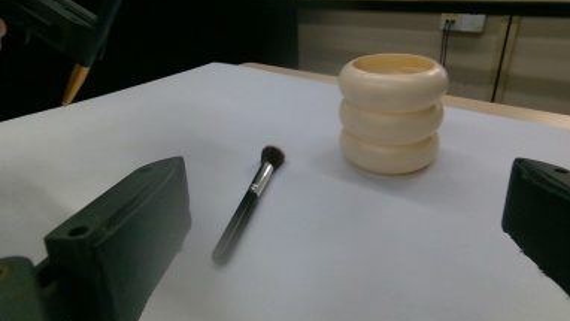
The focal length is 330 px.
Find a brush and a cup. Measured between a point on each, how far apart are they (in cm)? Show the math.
Brush: pixel (249, 194), depth ≈ 28.6 cm
Cup: pixel (394, 114), depth ≈ 28.7 cm
Offset in the image plane ≈ 14.6 cm
Depth offset = 28.7 - 28.6 = 0.1 cm
Straight-line distance = sqrt(offset in the image plane^2 + depth offset^2) = sqrt(14.6^2 + 0.1^2) = 14.6 cm
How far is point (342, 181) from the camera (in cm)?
31.4
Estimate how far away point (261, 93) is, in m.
0.548
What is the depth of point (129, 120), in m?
0.473
